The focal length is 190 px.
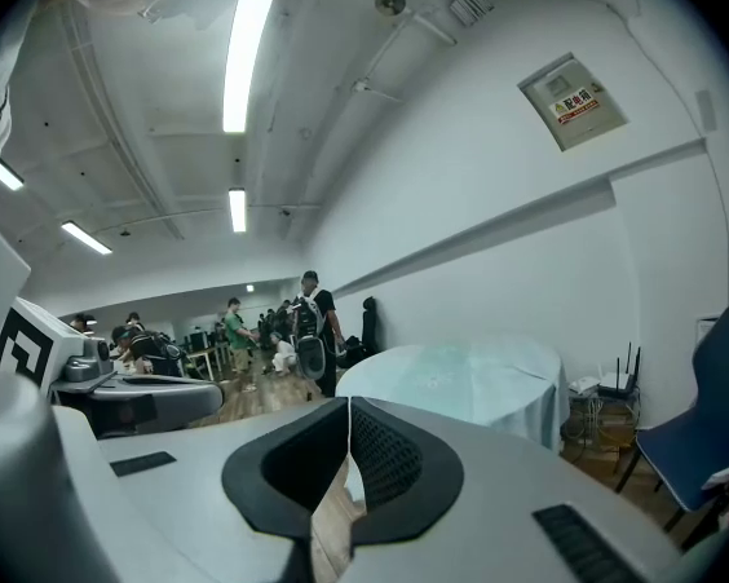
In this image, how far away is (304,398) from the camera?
2.30 metres

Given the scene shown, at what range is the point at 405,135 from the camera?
5.169 feet

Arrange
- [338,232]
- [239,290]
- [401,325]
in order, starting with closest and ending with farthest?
[401,325]
[338,232]
[239,290]

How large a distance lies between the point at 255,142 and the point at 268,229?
2.28 metres

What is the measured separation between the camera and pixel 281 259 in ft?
13.62

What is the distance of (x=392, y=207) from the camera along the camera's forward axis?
191.0 centimetres

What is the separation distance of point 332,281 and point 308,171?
174.9 cm

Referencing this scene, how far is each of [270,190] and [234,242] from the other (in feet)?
5.40

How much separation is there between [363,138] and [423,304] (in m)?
2.09

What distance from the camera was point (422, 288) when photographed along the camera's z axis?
1937mm

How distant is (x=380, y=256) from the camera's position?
2.18m

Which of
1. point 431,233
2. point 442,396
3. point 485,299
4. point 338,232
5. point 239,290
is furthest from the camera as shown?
point 239,290

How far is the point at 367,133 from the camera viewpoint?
78.49 inches

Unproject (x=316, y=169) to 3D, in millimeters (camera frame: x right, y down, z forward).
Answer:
(-631, -1627, 2344)

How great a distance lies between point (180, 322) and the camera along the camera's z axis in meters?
3.85

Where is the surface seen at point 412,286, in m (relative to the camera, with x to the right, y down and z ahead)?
(0.511, -0.056, 2.039)

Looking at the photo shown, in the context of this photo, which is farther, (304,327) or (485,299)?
(304,327)

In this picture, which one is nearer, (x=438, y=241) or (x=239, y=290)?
(x=438, y=241)

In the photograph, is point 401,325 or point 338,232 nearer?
point 401,325

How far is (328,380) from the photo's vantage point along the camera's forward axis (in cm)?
183.3

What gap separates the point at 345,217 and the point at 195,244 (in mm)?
3326

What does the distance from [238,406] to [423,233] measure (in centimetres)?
317.6

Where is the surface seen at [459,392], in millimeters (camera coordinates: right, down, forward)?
(310, 323, 557)
